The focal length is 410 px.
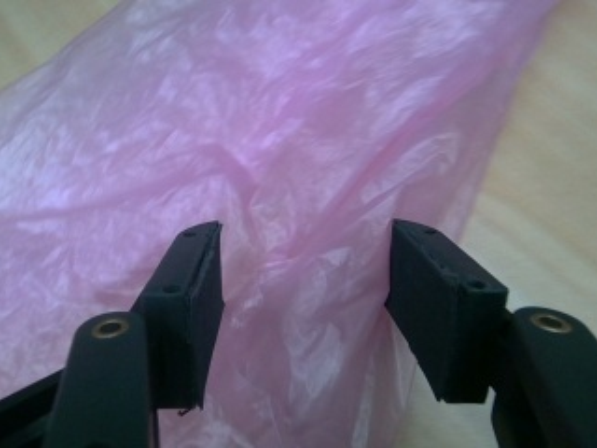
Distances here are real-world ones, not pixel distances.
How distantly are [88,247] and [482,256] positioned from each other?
0.107 metres

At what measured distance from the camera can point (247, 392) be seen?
8.7cm

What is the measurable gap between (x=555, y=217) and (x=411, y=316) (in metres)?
0.067

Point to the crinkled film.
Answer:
[252,148]

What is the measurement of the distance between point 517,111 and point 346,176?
7.3 cm

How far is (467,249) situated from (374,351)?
4.7 cm

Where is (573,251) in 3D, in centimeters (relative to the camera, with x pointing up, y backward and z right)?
(-0.8, -11.9, 7.8)

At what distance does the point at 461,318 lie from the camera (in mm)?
71

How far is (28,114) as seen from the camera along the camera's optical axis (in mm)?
126

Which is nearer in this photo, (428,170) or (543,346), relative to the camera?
(543,346)

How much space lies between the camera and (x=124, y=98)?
0.414ft

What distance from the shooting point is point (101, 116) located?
0.122 metres

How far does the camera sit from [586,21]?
16.1cm

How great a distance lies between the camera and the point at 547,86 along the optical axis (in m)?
0.145

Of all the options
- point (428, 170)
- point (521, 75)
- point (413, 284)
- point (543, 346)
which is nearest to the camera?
point (543, 346)

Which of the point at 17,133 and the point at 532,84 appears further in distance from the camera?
the point at 532,84

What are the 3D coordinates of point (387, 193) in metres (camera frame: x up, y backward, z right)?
(0.008, -0.107, 0.023)

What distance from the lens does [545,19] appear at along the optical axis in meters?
0.159
